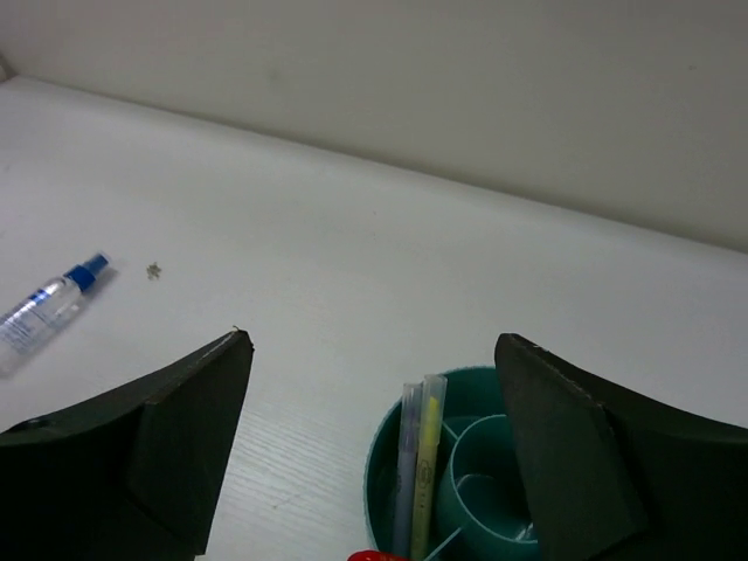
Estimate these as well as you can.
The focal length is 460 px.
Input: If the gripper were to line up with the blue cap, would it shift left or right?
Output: left
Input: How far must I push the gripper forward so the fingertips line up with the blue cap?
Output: 20.6 centimetres
